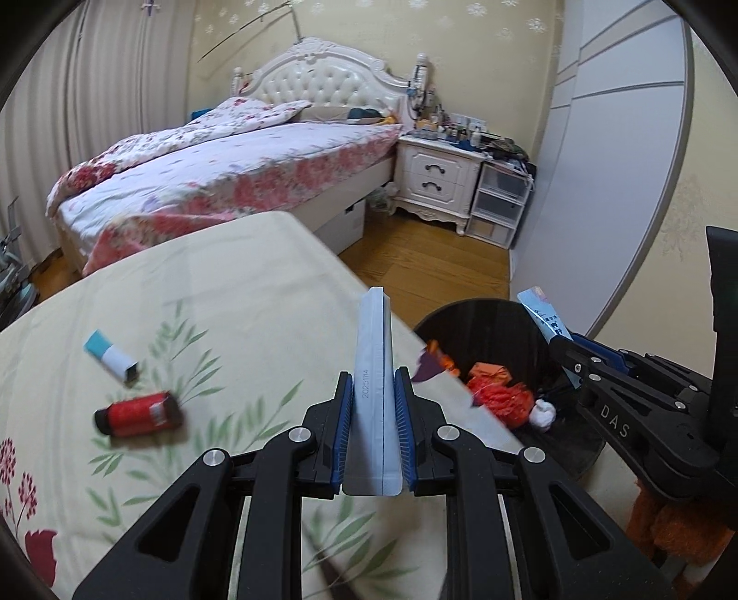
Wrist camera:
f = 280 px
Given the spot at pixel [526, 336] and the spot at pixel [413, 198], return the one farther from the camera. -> The spot at pixel [413, 198] is further away.
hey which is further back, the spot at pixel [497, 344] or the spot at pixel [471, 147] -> The spot at pixel [471, 147] is the more distant one.
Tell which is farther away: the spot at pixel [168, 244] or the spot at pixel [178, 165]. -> That would be the spot at pixel [178, 165].
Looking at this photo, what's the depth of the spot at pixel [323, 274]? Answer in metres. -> Its depth is about 0.261 m.
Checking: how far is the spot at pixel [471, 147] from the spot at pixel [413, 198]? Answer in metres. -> The distance is about 0.509 m.
